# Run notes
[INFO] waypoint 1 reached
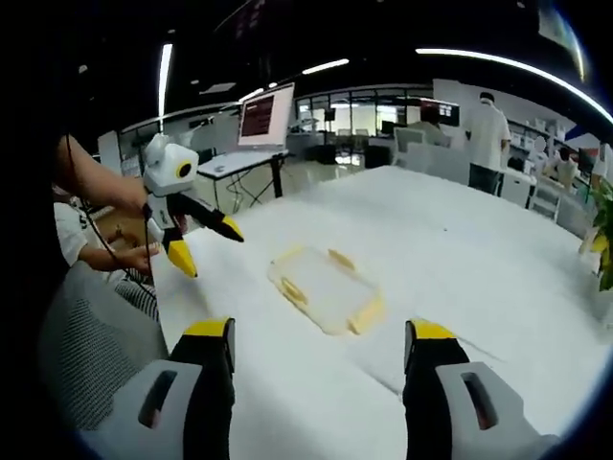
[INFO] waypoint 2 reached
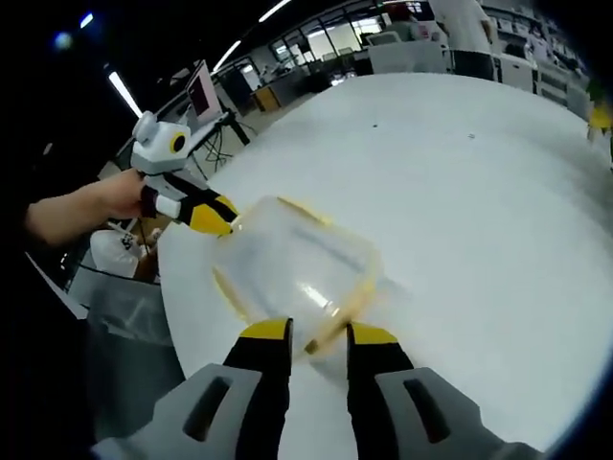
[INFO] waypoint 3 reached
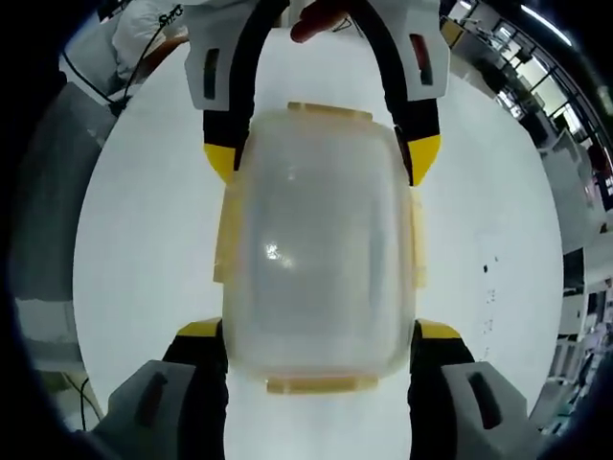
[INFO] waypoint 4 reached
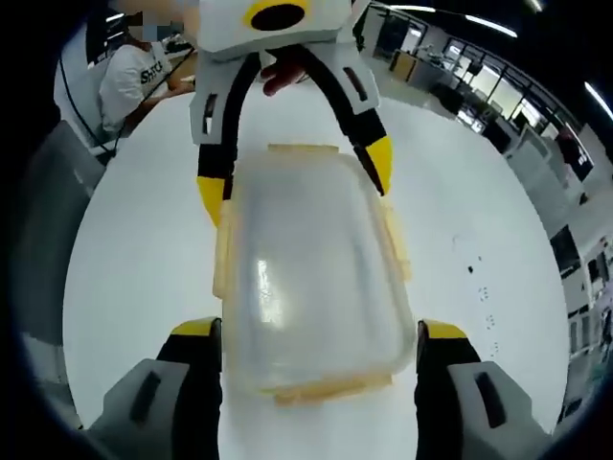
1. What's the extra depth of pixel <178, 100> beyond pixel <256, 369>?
Roughly 0.229 m
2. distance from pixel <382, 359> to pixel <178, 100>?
Roughly 0.628 m
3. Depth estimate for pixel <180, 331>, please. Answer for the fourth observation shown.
Roughly 0.077 m
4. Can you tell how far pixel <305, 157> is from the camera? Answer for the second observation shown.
Roughly 0.418 m
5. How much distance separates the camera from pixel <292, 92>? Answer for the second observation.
Roughly 3.963 m
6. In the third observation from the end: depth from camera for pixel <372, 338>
Roughly 0.086 m
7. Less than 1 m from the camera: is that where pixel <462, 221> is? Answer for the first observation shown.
Yes
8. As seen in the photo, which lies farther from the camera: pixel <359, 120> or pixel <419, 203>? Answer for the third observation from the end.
Pixel <359, 120>
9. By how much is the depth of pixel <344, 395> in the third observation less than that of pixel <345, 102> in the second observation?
0.432 m
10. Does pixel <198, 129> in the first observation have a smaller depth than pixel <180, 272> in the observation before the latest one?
No
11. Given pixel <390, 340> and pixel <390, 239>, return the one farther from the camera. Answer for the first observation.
Pixel <390, 239>
